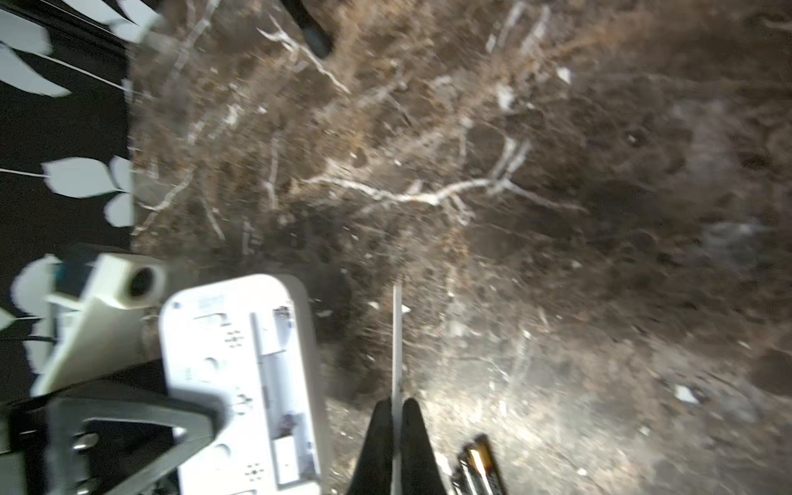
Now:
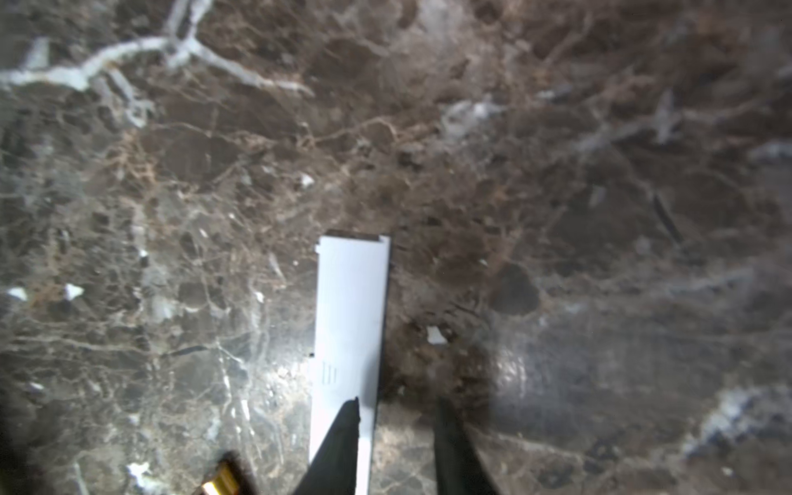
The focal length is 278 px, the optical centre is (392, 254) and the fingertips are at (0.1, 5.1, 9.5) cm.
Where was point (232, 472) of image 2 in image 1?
[487, 451]
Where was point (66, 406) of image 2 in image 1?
[383, 374]
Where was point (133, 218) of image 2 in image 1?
[448, 273]
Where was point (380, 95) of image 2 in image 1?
[645, 215]
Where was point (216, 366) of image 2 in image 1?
[486, 373]
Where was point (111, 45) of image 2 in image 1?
[455, 183]
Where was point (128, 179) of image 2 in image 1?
[450, 252]
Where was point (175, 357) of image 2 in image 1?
[458, 360]
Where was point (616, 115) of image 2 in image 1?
out of view
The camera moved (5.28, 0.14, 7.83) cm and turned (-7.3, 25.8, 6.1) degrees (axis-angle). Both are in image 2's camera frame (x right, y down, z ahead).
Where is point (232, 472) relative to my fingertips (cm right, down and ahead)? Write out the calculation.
Match in image 1: (487, 451)
Lens distortion: small
Without the rotation = (487, 451) rotated by (7.3, -25.8, -6.1) degrees = (372, 389)
Parallax in x = 372 - 232 = 140 px
Pixels from centre = 372 - 392 = -20 px
Depth = (focal length * move right - pixels from centre * move ahead) / parallax = (278 * 5.28 - (-20) * 7.83) / 140 = (1467.84 - (-156.6)) / 140 = 1624.44 / 140 = 11.6 cm
Right of the camera ≈ -6.7 cm
Down from the camera ≈ 8.5 cm
Offset = (right, down, depth) - fingertips = (-6.7, 8.5, 11.6) - (0.1, 5.1, 9.5) = (-6.8, 3.4, 2.1) cm
Is that point where the fingertips would close? no
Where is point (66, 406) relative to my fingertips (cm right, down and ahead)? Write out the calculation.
Match in image 1: (383, 374)
Lens distortion: small
Without the rotation = (383, 374) rotated by (7.3, -25.8, -6.1) degrees = (263, 352)
Parallax in x = 263 - 66 = 197 px
Pixels from centre = 263 - 392 = -129 px
Depth = (focal length * move right - pixels from centre * move ahead) / parallax = (278 * 5.28 - (-129) * 7.83) / 197 = (1467.84 - (-1010.07)) / 197 = 2477.91 / 197 = 12.6 cm
Right of the camera ≈ -14.9 cm
Down from the camera ≈ 6.5 cm
Offset = (right, down, depth) - fingertips = (-14.9, 6.5, 12.6) - (0.1, 5.1, 9.5) = (-15.0, 1.4, 3.1) cm
Is that point where the fingertips would close? no
